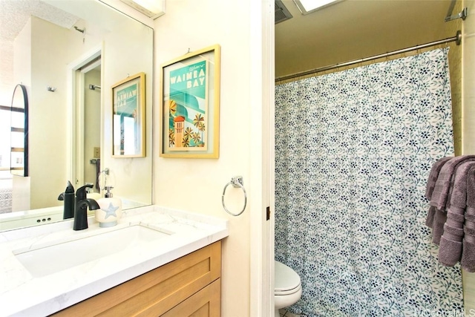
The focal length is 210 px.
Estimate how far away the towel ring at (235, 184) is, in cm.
96.9
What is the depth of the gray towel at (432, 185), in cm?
113.6
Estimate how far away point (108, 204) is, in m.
1.040
